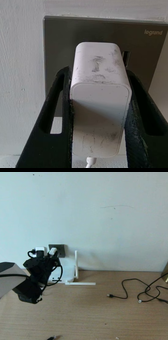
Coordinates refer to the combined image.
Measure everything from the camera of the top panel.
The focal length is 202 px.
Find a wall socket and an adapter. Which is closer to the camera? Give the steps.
Wall socket: at (146, 46), depth ≈ 14.8 cm
Adapter: at (99, 99), depth ≈ 10.0 cm
Compare the depths: 10.0 < 14.8
Closer: adapter
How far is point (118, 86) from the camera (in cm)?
9.6
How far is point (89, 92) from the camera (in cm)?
9.8
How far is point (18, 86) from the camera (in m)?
0.175
